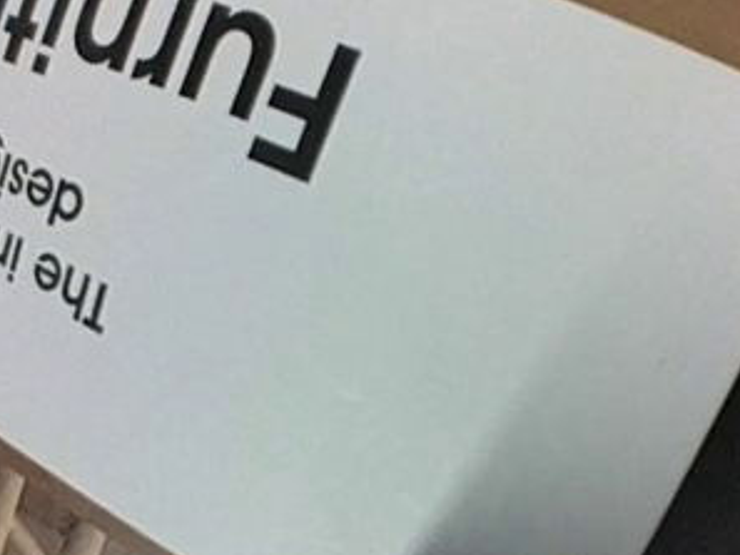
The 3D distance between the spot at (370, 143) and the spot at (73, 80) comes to 0.036 m.
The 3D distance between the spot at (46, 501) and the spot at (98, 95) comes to 0.046 m.
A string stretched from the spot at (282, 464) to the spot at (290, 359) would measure 0.010 m.
